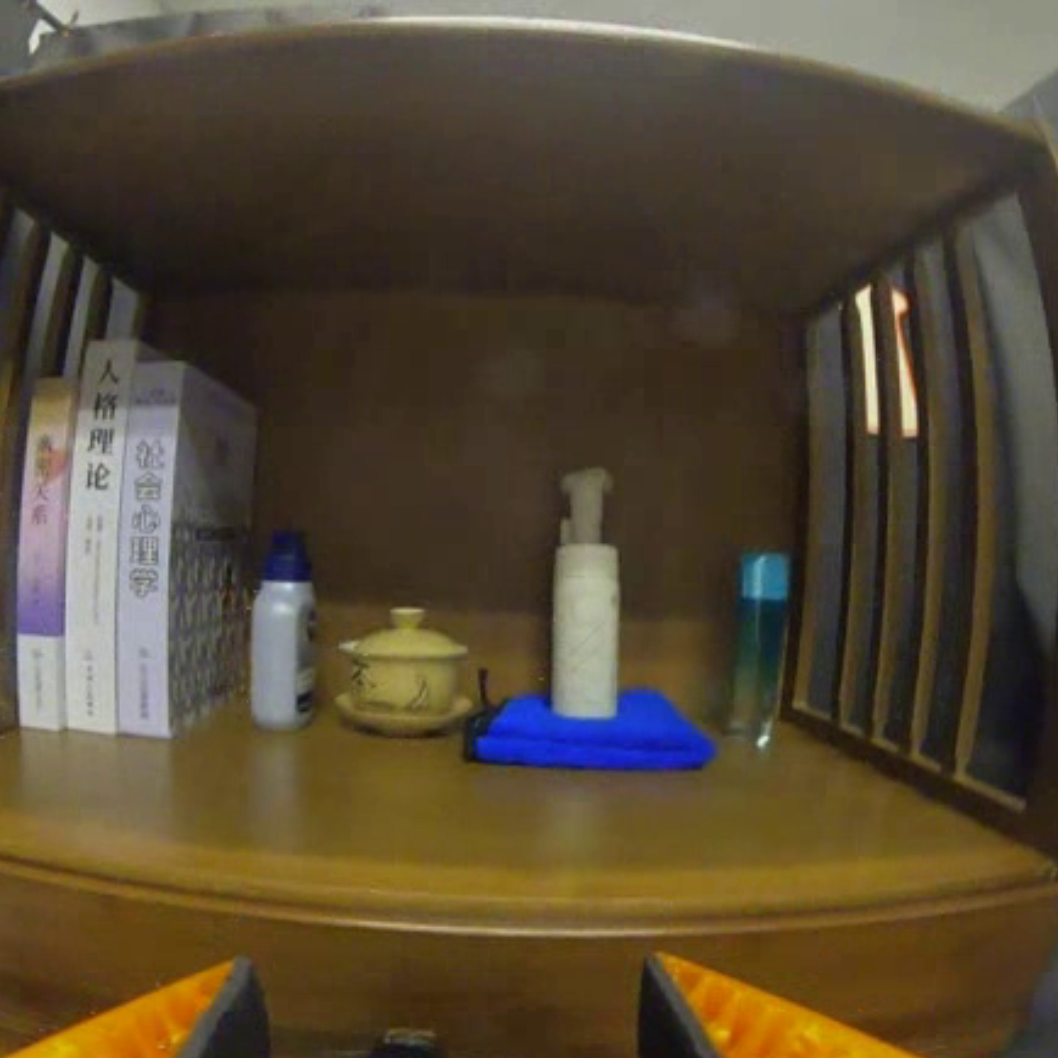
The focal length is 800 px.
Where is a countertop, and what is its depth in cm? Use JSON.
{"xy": [430, 822], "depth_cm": 34.0}
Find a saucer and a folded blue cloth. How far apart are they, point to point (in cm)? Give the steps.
Saucer: pixel (405, 722), depth ≈ 48.6 cm
Folded blue cloth: pixel (593, 732), depth ≈ 44.7 cm
Offset across the image ≈ 10.9 cm
Depth offset = 48.6 − 44.7 = 3.9 cm
Straight-line distance = √(offset across the image² + depth offset²) = √(10.9² + 3.9²) = 11.6 cm
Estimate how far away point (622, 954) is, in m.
0.250
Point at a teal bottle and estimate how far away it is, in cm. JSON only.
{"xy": [761, 642], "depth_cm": 50.5}
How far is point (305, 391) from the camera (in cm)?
58.9
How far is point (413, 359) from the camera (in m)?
0.585
